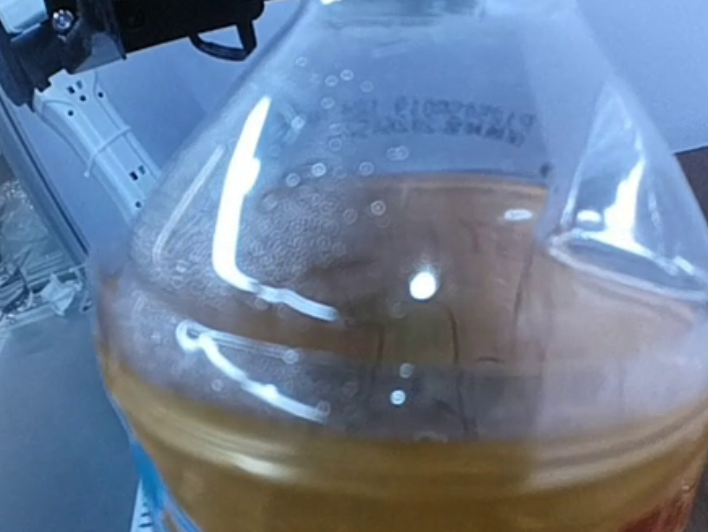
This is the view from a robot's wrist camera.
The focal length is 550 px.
1. Tell me the distance between the camera and the point at (0, 208). (in cm)
112.9
2. Identify the one closer to the camera: the point at (162, 111) or the point at (54, 479).
point at (54, 479)
3. is the point at (143, 0) closer than 40 cm to the camera
yes
4. Length of the straight line joining the point at (162, 111) and the point at (221, 77)? (in cm)
8.6
5. I want to know how far the point at (55, 102) is from the camera. (in cm)
46.8
6. Find the distance between the point at (204, 88) and the camera. (in cm)
64.0
7. Between the point at (143, 0) and the point at (55, 102), what's the distance? (in cm)
38.1
8. What depth would a depth sensor at the camera report for the point at (221, 77)? (in cm)
63.6
